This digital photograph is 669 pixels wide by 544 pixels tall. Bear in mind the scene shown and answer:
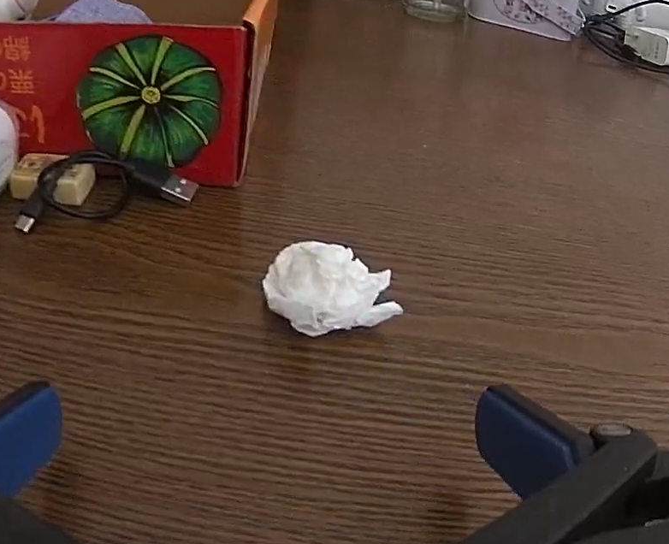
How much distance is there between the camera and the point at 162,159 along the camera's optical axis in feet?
0.82

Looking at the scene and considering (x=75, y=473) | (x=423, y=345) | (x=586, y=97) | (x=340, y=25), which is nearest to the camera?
(x=75, y=473)

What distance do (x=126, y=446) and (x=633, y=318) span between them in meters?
0.19

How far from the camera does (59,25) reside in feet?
0.69

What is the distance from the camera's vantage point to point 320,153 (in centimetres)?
29.9

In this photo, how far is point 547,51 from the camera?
0.51m

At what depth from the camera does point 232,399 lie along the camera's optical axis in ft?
0.58

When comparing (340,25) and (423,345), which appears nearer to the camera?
(423,345)

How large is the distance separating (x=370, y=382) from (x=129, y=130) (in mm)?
140

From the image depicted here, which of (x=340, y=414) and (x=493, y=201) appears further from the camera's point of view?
(x=493, y=201)

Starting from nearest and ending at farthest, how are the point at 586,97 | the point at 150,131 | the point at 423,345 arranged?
1. the point at 423,345
2. the point at 150,131
3. the point at 586,97

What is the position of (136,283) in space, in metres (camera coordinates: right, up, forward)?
(-0.067, -0.004, 0.208)

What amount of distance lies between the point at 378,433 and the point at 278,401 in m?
0.03

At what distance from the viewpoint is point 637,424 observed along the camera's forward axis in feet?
0.60

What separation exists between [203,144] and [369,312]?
104mm

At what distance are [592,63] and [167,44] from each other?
0.42 meters

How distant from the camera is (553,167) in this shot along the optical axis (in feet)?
1.06

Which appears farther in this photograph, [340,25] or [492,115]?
[340,25]

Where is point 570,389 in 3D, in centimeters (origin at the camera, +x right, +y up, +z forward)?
(7.7, -3.8, 19.4)

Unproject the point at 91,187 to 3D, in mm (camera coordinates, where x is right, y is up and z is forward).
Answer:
(-100, 34, 247)

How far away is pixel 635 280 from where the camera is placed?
0.25 metres

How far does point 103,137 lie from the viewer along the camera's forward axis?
0.24 meters

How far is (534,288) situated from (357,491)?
11.6cm
